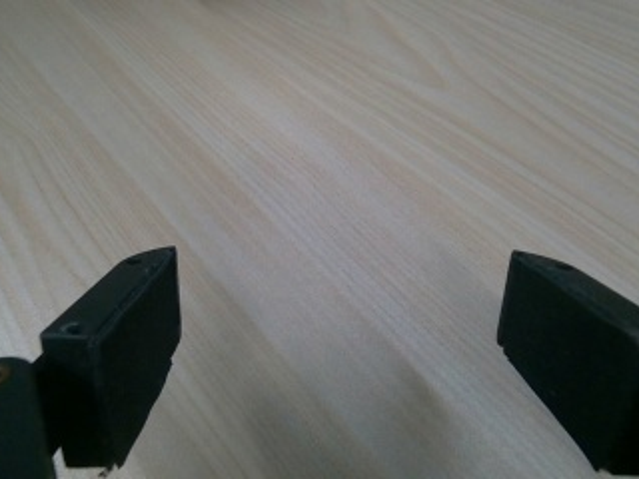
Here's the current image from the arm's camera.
Q: What is the depth value of pixel (480, 440) in centimetres?
A: 12.2 centimetres
Q: how far away is pixel (204, 82) from the camera in this shot
Measure in centimetres.
A: 18.9 centimetres
Q: Tell me the distance from the viewpoint to pixel (70, 342). Measure in centimetres.
A: 6.0 centimetres
